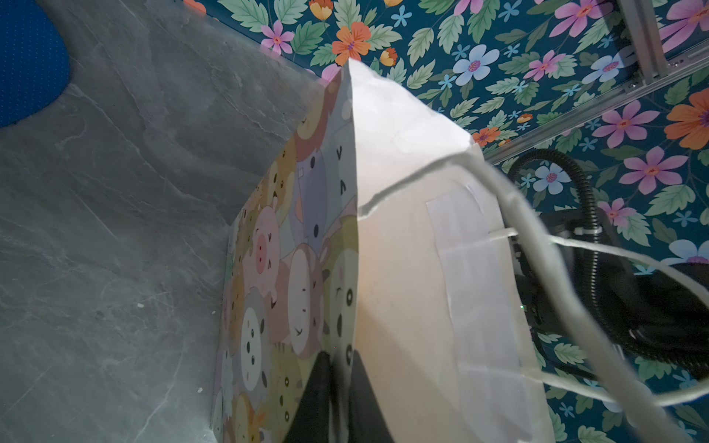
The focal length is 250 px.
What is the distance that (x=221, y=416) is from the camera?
0.755ft

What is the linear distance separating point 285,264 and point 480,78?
62.2 cm

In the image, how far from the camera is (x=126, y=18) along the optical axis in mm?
324

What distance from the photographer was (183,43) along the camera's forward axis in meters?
0.360

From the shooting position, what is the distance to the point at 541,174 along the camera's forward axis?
0.707 m

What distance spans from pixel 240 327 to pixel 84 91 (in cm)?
30.7

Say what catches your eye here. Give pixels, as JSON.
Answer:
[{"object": "loose cord handle", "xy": [537, 242]}]

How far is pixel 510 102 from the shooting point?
0.615 m

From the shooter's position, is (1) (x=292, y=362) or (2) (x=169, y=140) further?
(2) (x=169, y=140)

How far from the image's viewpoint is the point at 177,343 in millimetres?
263

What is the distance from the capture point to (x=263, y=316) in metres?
0.167

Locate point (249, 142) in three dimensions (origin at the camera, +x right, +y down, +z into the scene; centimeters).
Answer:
(-14.0, -11.5, 37.6)

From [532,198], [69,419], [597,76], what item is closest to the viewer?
[69,419]

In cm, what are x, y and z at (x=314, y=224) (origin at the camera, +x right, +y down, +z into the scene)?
(-1.3, 0.0, 11.8)

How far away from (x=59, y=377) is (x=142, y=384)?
0.203 ft

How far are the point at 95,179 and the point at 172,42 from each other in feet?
0.715

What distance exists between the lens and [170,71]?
33.8 cm

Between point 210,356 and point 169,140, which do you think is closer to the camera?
point 210,356
